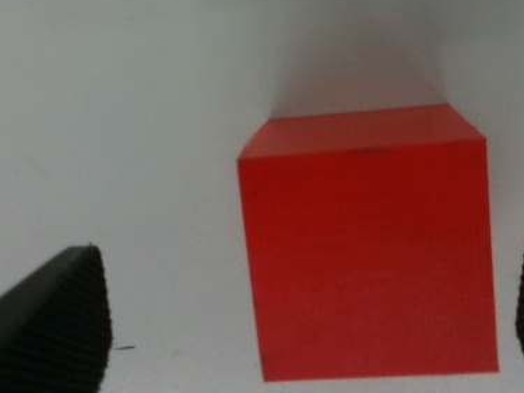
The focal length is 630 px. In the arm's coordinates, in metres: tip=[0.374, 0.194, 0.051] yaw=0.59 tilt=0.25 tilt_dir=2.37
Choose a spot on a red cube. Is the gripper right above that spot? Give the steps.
Red cube: pixel (366, 189)
Spot straight below the gripper: (320, 297)
Gap right in the picture: about 0.009 m
Gap up in the picture: about 0.022 m
Picture right, in the arm's axes = (cos(yaw), sin(yaw)) = (cos(0.59), sin(0.59)) = (0.831, 0.556)
Picture up, in the arm's axes = (-sin(yaw), cos(yaw)) = (-0.556, 0.831)
Move = gap right * picture right + gap up * picture up = 0.009 * (0.831, 0.556) + 0.022 * (-0.556, 0.831) = (-0.005, 0.023) m
New position = tip + move = (0.374, 0.194) + (-0.005, 0.023) = (0.369, 0.217) m
Length of the move = sqrt((-0.005)^2 + 0.023^2) = 0.024 m
Lined up (within 0.02 m)? 0.024 >= 0.02, so no
